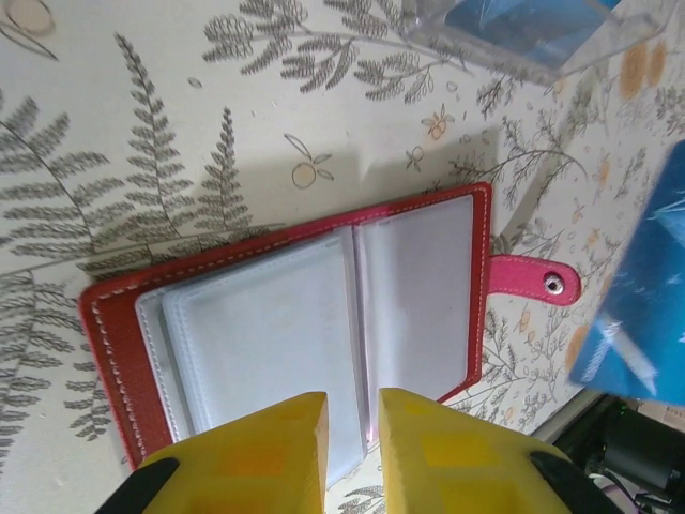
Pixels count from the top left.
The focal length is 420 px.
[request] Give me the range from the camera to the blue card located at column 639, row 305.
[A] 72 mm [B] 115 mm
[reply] [B] 115 mm
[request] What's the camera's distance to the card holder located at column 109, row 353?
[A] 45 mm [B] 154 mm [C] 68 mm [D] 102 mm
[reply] [D] 102 mm
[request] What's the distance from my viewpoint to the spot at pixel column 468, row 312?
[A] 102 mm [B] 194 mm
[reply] [B] 194 mm
